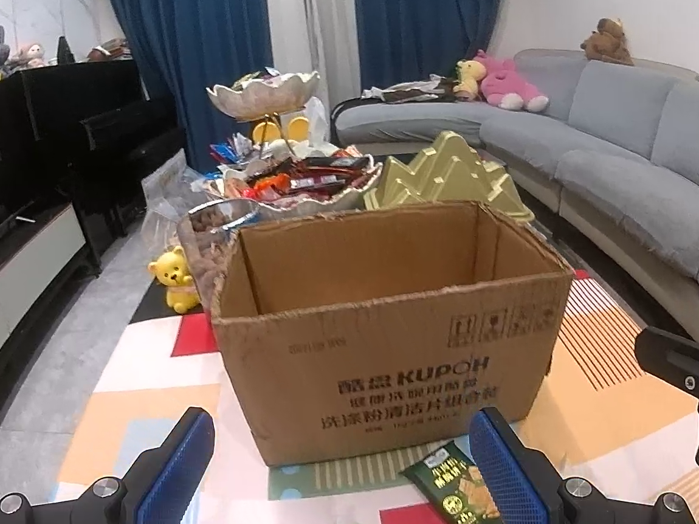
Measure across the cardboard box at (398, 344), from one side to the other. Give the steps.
Physical size ≈ 20.0 cm
Edges: (380, 211), (413, 444)
Size in pixels = √((413 - 380)² + (444 - 211)²) = 235 px
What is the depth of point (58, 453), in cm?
73.9
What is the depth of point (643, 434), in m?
0.254
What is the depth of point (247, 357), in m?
0.210
